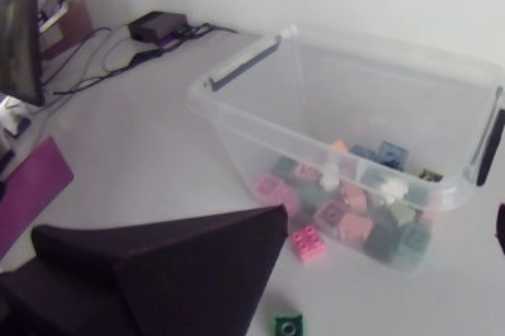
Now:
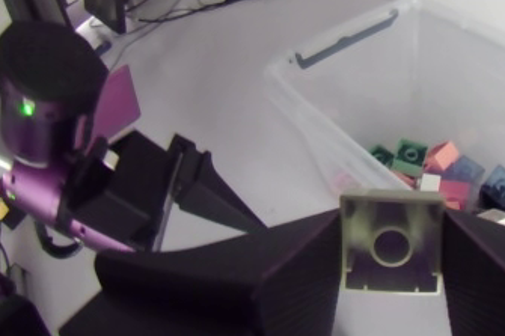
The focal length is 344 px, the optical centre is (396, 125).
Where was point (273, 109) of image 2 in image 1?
[191, 146]
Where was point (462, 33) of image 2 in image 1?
[332, 45]
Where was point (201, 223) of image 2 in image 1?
hidden
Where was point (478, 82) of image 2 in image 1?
[352, 80]
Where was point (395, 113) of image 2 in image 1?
[293, 124]
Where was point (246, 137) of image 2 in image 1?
[173, 173]
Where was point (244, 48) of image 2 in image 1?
[155, 102]
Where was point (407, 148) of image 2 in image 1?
hidden
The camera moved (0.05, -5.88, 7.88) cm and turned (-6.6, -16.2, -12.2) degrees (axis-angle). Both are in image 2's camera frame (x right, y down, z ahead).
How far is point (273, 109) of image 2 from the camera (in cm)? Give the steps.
Match in image 1: (191, 146)
Lens distortion: too large to triangulate
Estimated depth: about 48.3 cm
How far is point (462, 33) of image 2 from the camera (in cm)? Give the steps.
Match in image 1: (332, 45)
Lens distortion: small
Without the rotation = (332, 45) rotated by (6.6, 16.2, 12.2) degrees = (452, 1)
Disparity in y = 1 - 33 = -32 px
Pixels from centre = 1 - 125 = -124 px
Depth = (focal length * move down - pixels from centre * move ahead) / disparity = (344 * (-5.88) - (-124) * 7.88) / (-32) = (-2022.72 - (-977.12)) / (-32) = -1045.6 / (-32) = 32.7 cm
